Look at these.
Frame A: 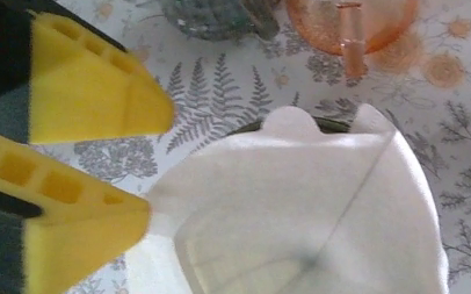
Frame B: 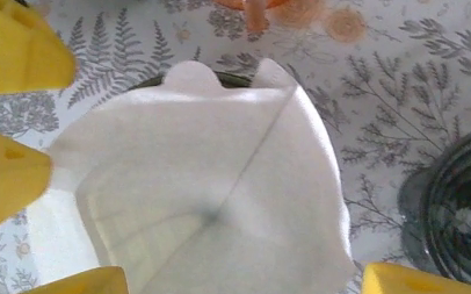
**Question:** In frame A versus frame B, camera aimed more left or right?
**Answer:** Left

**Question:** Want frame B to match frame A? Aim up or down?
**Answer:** Up

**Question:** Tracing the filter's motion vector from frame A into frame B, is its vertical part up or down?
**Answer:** Up

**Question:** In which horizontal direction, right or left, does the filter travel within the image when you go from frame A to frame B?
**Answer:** Left

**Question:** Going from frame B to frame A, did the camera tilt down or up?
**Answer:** Up

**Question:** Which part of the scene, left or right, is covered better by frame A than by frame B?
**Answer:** Left

